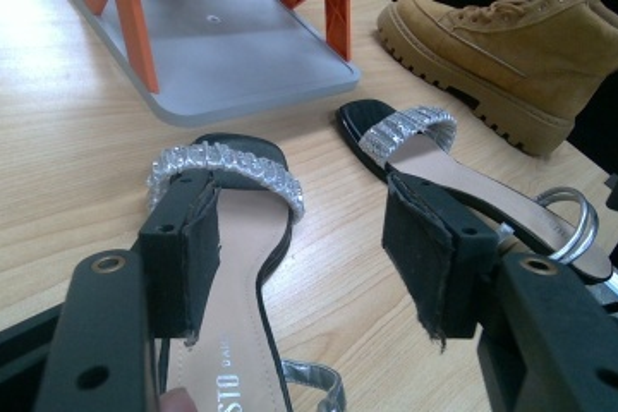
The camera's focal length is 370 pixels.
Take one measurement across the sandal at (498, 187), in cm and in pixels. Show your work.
Real size ~ 21.3 cm
Edges: (340, 108), (595, 236)
Size in pixels = sqrt((595 - 340)**2 + (236 - 108)**2) = 285 px
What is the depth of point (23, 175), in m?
0.22
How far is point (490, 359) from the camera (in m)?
0.07
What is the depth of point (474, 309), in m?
0.08
